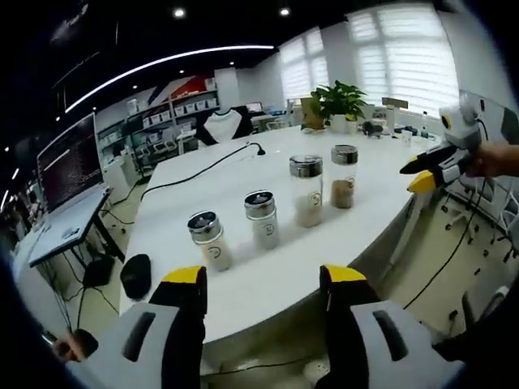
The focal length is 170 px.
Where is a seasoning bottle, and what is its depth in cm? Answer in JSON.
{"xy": [305, 166], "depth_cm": 22.2}
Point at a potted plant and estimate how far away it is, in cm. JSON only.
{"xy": [339, 104], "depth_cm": 89.8}
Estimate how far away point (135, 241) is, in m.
0.291
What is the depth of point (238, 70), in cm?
434.0
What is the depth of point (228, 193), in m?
0.424
